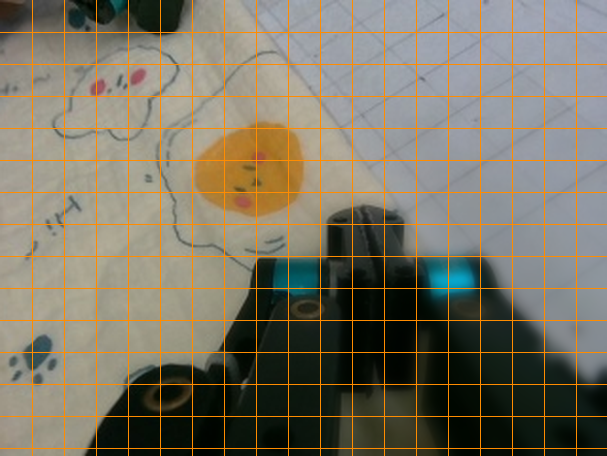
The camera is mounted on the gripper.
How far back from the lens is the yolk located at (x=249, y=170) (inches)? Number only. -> 5.4
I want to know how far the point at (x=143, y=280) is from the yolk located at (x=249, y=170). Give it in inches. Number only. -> 1.9
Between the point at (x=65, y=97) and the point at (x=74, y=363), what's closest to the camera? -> point at (x=74, y=363)
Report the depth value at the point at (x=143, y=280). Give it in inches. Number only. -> 5.1
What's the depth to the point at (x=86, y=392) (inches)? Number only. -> 4.8
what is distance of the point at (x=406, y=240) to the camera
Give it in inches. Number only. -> 4.5
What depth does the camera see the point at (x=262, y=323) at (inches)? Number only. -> 3.0
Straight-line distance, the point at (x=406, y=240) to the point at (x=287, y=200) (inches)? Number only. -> 1.5
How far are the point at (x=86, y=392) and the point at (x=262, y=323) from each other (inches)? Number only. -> 3.1
